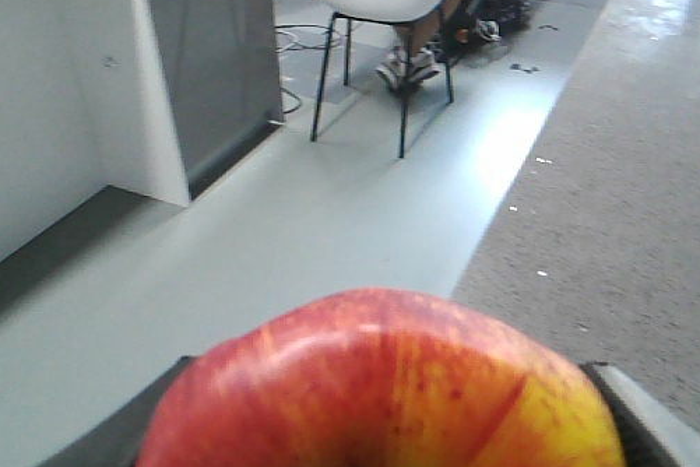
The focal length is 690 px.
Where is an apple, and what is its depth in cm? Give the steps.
Location: (375, 442)
Endpoints: (144, 441), (619, 441)
Size in the image = 619 - 144 = 475 px
Real size: about 6.2 cm
Depth = focal length * real size / size in the image = 690 * 6.2 / 475 = 9.0 cm
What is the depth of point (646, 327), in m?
0.65
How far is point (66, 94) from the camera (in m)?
2.09
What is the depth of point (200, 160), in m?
2.27
